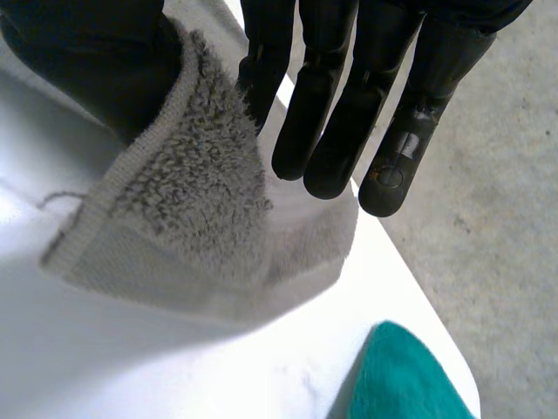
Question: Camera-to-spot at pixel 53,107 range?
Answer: 20.2cm.

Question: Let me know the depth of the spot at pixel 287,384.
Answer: 22.5cm.

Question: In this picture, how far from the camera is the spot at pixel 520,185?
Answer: 48.4cm.

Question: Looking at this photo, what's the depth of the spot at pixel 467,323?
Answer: 54.5cm.

